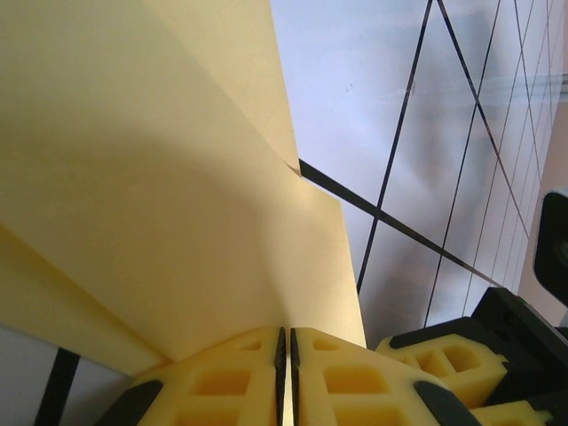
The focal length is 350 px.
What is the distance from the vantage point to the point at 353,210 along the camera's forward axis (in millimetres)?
124

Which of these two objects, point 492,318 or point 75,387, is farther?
point 492,318

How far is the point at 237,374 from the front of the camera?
0.233 feet

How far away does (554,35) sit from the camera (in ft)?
1.48

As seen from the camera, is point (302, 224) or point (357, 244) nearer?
point (302, 224)

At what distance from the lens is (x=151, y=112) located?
63 millimetres

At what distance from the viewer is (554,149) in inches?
25.81

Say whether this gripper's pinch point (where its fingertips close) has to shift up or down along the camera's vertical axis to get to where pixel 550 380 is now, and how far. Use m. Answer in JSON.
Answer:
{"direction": "down", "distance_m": 0.023}

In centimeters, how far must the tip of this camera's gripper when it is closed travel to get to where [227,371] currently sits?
2.6

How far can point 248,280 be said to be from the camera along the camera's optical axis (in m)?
0.09

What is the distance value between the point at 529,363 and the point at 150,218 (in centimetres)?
13.8

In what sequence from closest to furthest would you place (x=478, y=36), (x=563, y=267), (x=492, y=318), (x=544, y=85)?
1. (x=563, y=267)
2. (x=492, y=318)
3. (x=478, y=36)
4. (x=544, y=85)

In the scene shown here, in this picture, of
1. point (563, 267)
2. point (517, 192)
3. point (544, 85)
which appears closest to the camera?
point (563, 267)

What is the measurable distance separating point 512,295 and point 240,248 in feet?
0.42

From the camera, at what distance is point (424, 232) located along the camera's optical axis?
18.4cm

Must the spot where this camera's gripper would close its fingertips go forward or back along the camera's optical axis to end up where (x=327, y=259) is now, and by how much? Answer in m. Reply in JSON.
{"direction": "forward", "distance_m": 0.020}

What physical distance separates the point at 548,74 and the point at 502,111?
267 millimetres

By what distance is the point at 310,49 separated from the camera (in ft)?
0.31

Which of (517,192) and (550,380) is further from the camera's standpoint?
(517,192)

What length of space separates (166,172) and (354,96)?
0.235 feet

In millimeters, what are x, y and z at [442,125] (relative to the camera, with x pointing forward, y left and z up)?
(180, -83, 46)

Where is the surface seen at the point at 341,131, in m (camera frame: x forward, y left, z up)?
(0.110, -0.019, 0.026)

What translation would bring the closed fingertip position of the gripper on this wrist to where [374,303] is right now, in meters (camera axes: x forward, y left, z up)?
(0.056, -0.038, -0.003)

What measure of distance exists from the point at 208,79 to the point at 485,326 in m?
0.15

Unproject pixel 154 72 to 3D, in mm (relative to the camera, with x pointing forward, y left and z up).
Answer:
(62, 23, 25)

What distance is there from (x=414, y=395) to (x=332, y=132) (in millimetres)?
73

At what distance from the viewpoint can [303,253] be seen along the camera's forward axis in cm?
10.3
